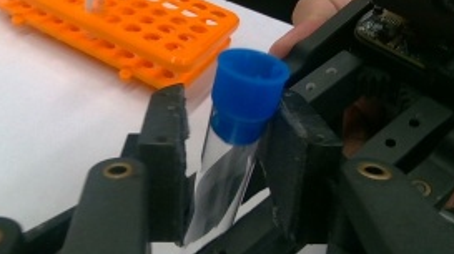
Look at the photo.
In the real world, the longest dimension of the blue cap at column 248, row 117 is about 24 mm.
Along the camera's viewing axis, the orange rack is 318 mm out.
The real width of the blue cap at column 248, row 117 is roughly 17 mm.
